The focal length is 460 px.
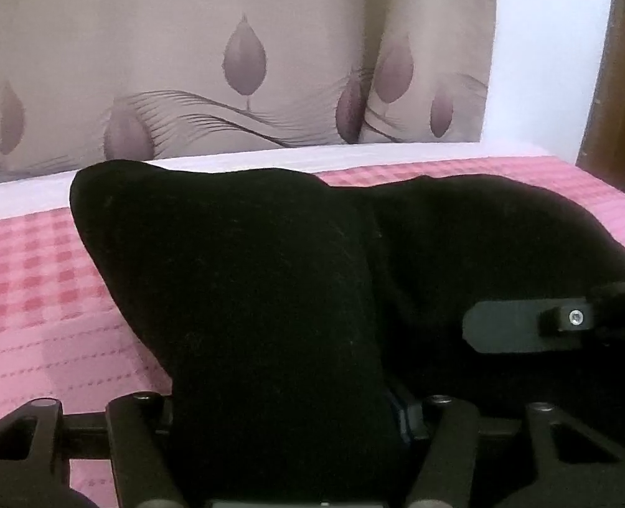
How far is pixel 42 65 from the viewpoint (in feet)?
1.243

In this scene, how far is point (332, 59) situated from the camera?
535mm

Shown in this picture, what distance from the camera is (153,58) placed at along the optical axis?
0.440 meters

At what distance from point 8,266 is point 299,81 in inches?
15.27

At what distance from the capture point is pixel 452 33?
580 millimetres

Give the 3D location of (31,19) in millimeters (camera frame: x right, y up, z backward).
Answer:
(-270, 230, -351)

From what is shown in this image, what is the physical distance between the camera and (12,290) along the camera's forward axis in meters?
0.255

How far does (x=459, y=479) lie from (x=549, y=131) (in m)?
0.921

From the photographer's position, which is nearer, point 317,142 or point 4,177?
point 4,177

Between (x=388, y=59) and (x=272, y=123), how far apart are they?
16.3cm

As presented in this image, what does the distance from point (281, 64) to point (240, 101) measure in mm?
65

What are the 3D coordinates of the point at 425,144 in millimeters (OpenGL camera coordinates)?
(159, 155, -633)

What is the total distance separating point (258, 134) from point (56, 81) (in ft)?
0.793

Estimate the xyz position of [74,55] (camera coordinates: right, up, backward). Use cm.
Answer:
(-23.6, 20.0, -39.3)

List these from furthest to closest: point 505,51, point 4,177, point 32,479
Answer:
point 505,51, point 4,177, point 32,479

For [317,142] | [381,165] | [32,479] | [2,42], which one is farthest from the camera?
[317,142]

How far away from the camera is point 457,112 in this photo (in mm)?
664

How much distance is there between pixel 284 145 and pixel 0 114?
0.335 m

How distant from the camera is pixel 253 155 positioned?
0.511 metres

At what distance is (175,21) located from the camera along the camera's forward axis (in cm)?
43.2

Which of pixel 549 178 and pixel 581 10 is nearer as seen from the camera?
pixel 549 178

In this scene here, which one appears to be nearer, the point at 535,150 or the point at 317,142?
the point at 317,142

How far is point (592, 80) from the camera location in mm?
833
